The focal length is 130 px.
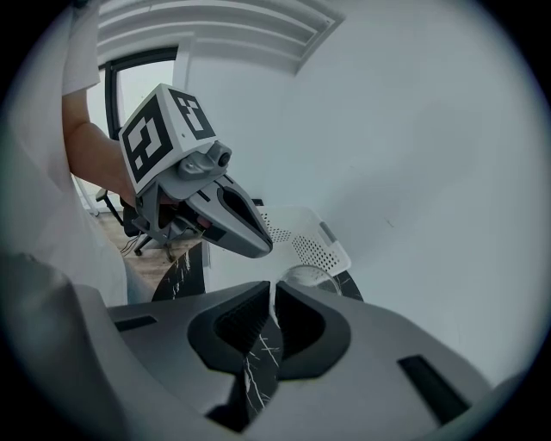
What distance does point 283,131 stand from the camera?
41.98 inches

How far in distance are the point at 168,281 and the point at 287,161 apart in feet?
3.56

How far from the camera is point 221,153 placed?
12.3 cm

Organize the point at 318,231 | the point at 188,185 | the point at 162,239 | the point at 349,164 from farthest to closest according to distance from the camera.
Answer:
the point at 349,164
the point at 318,231
the point at 162,239
the point at 188,185

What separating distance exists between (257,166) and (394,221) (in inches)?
48.83

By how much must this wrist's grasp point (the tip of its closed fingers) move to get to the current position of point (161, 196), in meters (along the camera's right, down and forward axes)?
(-0.089, -0.072, -0.020)

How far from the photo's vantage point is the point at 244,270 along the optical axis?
455 millimetres

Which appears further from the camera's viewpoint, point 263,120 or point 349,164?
point 263,120

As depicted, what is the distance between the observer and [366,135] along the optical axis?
1.388 ft

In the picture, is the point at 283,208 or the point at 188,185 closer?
the point at 188,185

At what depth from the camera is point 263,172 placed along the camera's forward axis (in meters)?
1.38

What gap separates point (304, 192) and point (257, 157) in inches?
27.03

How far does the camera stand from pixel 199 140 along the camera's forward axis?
86 mm

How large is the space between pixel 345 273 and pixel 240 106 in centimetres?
141.5

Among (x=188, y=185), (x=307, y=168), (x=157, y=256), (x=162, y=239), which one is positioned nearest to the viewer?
(x=188, y=185)

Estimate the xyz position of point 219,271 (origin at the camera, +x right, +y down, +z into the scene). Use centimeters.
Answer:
(-20.3, 18.5, 42.1)

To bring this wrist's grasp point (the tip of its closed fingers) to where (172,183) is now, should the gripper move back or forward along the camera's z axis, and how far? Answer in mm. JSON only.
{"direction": "back", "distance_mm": 22}

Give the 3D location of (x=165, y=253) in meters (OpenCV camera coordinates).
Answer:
(-1.027, 0.317, 0.972)

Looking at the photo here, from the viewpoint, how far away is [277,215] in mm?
440

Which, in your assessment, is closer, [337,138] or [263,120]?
[337,138]

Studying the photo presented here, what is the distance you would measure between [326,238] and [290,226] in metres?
0.16

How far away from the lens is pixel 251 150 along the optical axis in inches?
45.60

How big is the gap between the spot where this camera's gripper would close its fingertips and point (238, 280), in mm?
380

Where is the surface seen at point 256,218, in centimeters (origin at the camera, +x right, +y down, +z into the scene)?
(-2.4, -0.1, 15.8)

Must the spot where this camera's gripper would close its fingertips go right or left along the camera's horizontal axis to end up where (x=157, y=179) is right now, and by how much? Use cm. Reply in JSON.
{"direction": "left", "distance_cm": 7.8}

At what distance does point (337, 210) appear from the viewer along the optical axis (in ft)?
2.00

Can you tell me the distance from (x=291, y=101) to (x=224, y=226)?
1327 millimetres
